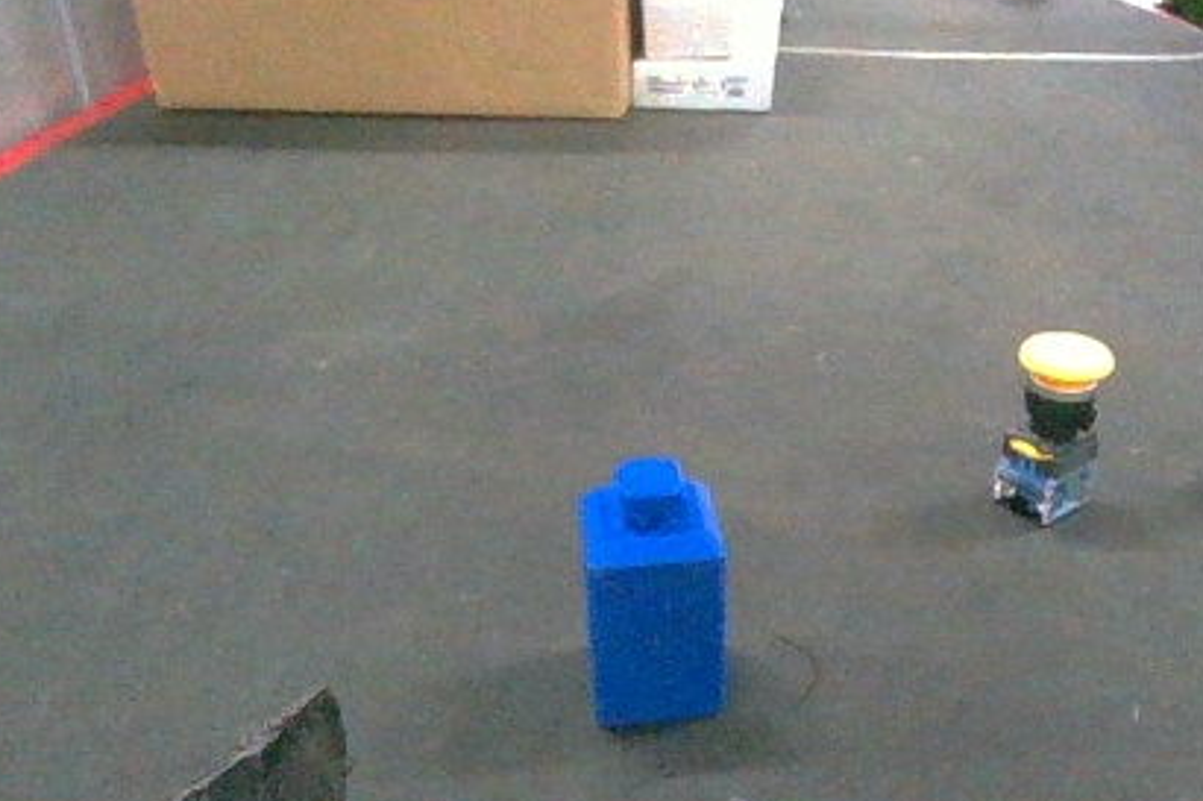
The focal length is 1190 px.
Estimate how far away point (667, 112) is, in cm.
117.8
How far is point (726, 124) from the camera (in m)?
1.149
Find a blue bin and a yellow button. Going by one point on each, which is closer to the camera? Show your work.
Blue bin: at (649, 526), depth ≈ 39.2 cm
Yellow button: at (1072, 365), depth ≈ 49.6 cm
Compare the depths: 39.2 < 49.6
Closer to the camera: blue bin
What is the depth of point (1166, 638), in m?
0.464
